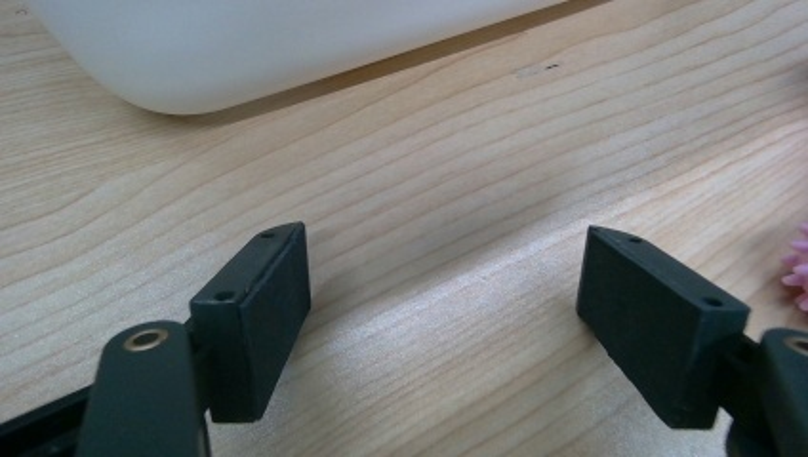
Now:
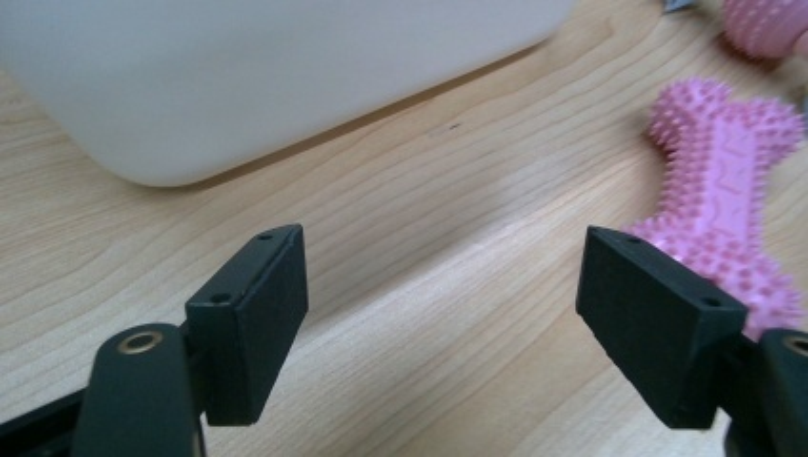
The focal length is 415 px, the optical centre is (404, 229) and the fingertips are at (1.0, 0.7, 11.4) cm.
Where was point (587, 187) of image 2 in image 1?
[743, 154]
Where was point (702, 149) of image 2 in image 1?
out of view
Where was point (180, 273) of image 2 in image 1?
[181, 225]
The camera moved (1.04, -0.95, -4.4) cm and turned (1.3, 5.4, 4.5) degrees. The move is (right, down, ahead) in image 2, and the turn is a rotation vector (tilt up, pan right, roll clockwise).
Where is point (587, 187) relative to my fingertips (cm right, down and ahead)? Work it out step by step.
Same point in image 1: (743, 154)
Lens distortion: small
Without the rotation = (743, 154) rotated by (-1.3, -5.4, -4.5) degrees = (675, 145)
Shift in x = 675 - 587 = 88 px
Pixels from centre = 675 - 404 = 271 px
Depth = (focal length · move right - pixels from centre · move ahead) / shift = (415 · 1.04 - 271 · (-4.4)) / 88 = (431.6 - (-1192.4)) / 88 = 1624 / 88 = 18.5 cm
Right of the camera = (x - centre x) · depth / focal length = (587 - 404) · 18.5 / 415 = 8.2 cm
Down from the camera = (y - centre y) · depth / focal length = (187 - 229) · 18.5 / 415 = -1.9 cm
From the fingertips = (right, down, depth) - fingertips = (8.2, -1.9, 18.5) - (1.0, 0.7, 11.4) = (7.2, -2.6, 7.1) cm
Between the fingers? no
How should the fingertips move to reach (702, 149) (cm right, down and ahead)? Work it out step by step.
Same point in image 1: out of view, so can't triangulate
Estimated depth ≈ 16.1 cm
Right of the camera = (x - centre x) · depth / focal length = (702 - 404) · 16.1 / 415 = 11.6 cm
Down from the camera = (y - centre y) · depth / focal length = (149 - 229) · 16.1 / 415 = -3.1 cm
From the fingertips = (right, down, depth) - fingertips = (11.6, -3.1, 16.1) - (1.0, 0.7, 11.4) = (10.6, -3.8, 4.7) cm
Between the fingers? no
